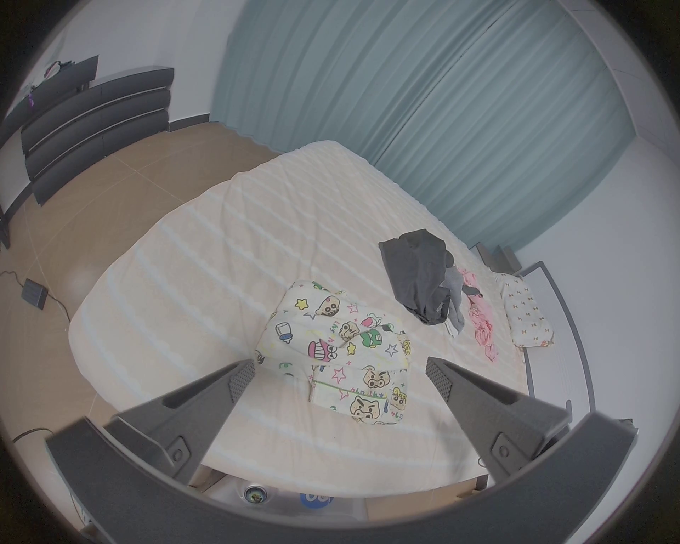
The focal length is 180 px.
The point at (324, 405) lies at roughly 0.26 m from the camera.
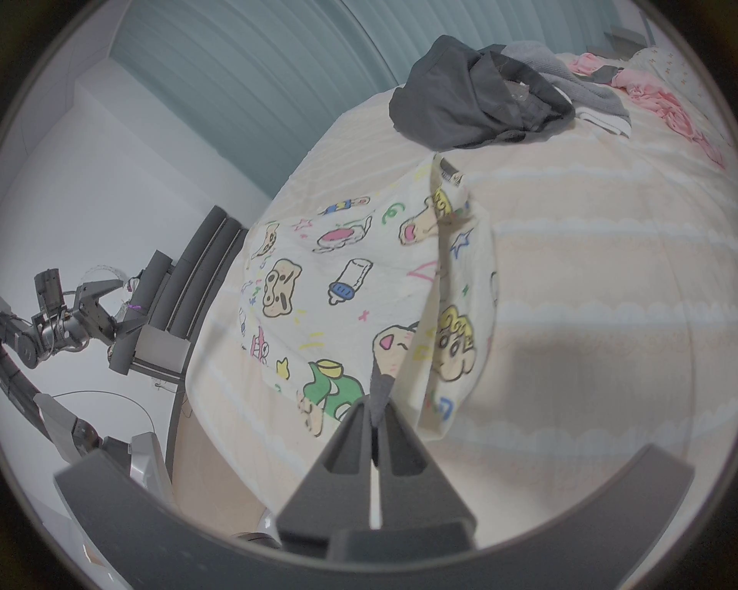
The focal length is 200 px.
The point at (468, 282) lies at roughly 0.12 m from the camera.
